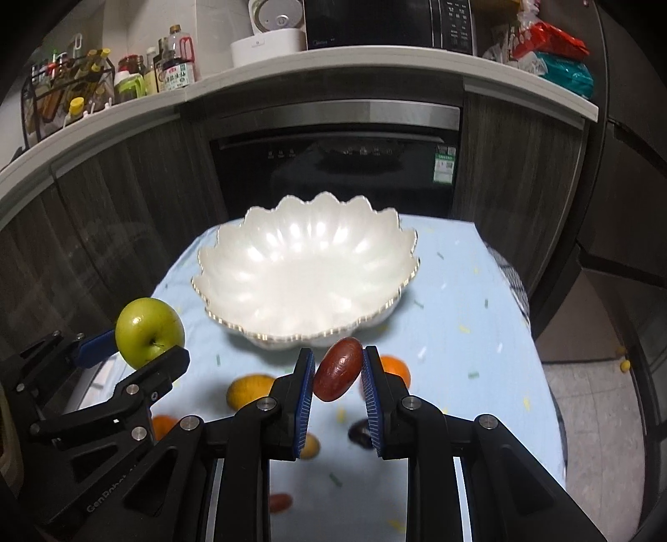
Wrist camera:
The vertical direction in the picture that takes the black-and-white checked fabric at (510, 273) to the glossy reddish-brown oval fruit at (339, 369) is down.
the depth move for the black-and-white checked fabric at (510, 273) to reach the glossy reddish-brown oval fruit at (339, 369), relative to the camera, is closer
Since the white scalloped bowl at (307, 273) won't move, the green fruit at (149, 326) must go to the right in the image to meet it.
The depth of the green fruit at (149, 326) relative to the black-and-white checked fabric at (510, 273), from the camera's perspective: closer.
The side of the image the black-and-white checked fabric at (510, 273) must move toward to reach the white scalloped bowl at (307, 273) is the left.
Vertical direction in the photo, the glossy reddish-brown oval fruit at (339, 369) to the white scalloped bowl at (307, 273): up.
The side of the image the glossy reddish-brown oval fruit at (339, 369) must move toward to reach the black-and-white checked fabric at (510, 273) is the right.
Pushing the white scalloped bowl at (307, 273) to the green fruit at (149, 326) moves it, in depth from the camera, closer
